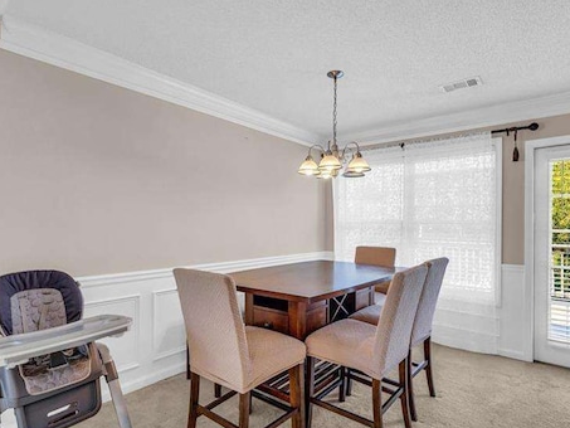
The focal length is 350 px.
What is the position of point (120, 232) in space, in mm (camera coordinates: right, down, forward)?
(-1206, 137, 2553)

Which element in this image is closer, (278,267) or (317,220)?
(278,267)

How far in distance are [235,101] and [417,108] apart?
5.90ft

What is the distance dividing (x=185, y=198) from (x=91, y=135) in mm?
853

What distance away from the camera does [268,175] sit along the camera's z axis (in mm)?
3905

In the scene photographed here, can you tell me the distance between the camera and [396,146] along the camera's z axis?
159 inches

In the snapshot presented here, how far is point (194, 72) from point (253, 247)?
176cm

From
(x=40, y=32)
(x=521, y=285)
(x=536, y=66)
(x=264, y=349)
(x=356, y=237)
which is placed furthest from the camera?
(x=356, y=237)

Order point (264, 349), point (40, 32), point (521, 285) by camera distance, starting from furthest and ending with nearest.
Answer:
point (521, 285) → point (40, 32) → point (264, 349)

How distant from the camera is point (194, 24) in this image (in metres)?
2.08

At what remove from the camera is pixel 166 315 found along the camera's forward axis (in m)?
2.83

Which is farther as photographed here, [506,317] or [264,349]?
[506,317]

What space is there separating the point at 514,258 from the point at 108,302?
355 cm

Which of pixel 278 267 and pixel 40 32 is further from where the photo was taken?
pixel 278 267

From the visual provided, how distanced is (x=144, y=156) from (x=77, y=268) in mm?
948

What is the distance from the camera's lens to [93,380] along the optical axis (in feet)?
5.19

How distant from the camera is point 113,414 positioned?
2260 mm

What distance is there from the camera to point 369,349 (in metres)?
1.85

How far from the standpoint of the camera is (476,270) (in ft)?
11.4

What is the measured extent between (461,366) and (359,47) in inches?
110

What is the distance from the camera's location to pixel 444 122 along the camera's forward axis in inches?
146

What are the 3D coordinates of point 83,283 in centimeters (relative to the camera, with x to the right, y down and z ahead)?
(-135, 47, 232)

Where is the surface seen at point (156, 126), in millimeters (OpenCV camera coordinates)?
(-1023, -694, 2810)
